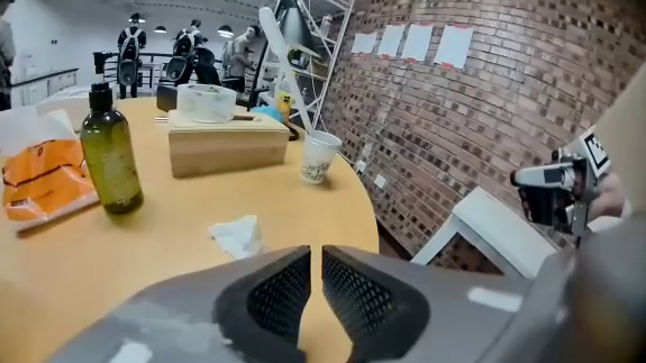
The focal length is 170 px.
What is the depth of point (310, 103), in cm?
214.7
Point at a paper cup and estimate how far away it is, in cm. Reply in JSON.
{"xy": [318, 156], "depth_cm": 32.2}
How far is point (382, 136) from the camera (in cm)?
134.8
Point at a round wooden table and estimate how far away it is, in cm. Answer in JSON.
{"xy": [170, 250], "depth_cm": 14.4}
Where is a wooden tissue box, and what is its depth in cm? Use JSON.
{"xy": [227, 144], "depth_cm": 28.7}
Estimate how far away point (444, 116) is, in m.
0.917
